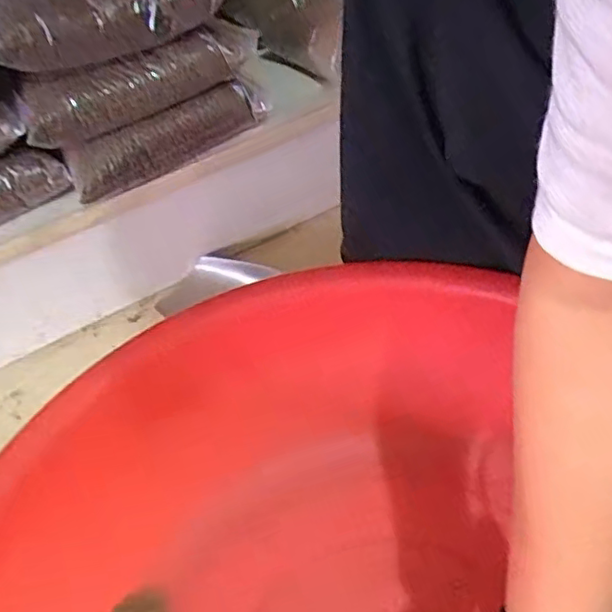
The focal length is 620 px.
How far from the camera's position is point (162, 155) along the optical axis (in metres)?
0.606

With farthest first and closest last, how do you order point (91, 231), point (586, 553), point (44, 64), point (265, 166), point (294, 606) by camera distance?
point (265, 166), point (91, 231), point (44, 64), point (294, 606), point (586, 553)

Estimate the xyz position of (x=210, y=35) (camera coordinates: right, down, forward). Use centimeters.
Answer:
(-9.0, -25.6, 59.0)

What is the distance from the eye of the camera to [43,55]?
0.538 m

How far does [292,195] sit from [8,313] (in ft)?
1.093

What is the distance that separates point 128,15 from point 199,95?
3.78 inches

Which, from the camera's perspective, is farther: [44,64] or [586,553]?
[44,64]

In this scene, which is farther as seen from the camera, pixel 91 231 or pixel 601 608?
pixel 91 231

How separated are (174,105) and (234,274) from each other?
0.187 m

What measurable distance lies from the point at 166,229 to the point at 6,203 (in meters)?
0.158

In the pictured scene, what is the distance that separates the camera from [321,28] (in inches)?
27.14

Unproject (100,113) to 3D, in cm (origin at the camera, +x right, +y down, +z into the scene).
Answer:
(-18.8, -17.6, 57.1)

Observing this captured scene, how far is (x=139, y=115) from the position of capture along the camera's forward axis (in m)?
0.590

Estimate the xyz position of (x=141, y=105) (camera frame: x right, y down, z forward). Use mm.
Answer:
(-155, -188, 587)

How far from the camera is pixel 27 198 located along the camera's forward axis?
0.589m

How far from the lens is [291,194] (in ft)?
2.394

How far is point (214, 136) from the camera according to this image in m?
0.627

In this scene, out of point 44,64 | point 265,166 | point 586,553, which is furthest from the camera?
point 265,166

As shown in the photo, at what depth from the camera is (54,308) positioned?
0.660 meters

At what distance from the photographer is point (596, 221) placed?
242 mm

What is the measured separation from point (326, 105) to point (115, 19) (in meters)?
0.228

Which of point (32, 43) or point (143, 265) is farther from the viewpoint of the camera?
point (143, 265)

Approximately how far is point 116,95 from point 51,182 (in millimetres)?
102
